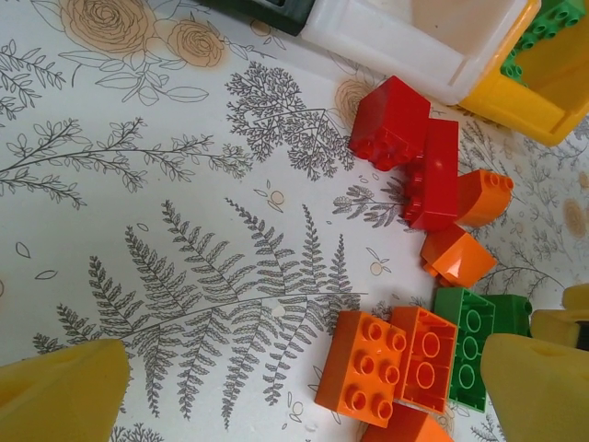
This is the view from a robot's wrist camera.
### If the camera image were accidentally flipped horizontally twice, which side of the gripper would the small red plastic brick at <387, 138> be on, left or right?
Right.

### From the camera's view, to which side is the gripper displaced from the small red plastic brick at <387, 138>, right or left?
Left.

